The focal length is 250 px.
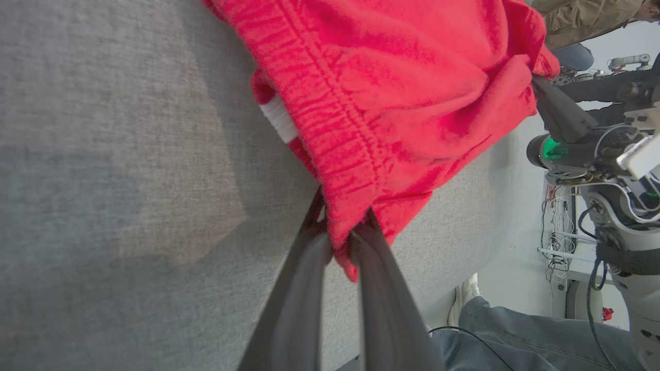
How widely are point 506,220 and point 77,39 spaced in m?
0.487

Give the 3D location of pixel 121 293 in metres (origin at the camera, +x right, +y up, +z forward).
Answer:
(-0.070, -0.039, 0.081)

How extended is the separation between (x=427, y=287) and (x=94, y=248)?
0.249 m

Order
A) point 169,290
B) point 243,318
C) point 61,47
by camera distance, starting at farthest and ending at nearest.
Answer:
point 243,318 → point 169,290 → point 61,47

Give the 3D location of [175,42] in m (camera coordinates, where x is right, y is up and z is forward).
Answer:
(-0.054, 0.047, 0.085)

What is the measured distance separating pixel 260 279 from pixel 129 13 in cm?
11.2

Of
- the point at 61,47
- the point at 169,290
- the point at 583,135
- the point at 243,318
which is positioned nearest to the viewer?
the point at 61,47

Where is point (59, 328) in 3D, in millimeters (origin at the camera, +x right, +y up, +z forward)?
(-83, -46, 71)

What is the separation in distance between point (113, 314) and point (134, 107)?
69 millimetres

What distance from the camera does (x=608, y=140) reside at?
0.191 m

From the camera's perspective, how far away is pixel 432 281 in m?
0.246

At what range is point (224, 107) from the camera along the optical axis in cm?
9.8

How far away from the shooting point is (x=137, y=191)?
8.2cm

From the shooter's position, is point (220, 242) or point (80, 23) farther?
point (220, 242)

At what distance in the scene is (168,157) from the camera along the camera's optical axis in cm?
8.7

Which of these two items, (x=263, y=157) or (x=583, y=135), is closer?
(x=263, y=157)

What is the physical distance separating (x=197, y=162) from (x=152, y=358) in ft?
0.249

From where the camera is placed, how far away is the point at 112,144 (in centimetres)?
7.6

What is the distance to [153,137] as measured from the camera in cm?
8.3

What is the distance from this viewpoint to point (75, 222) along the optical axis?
0.072 m

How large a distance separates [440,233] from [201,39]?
0.783 feet

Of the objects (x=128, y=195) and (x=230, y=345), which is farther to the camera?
(x=230, y=345)

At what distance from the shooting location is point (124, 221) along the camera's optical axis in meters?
0.080
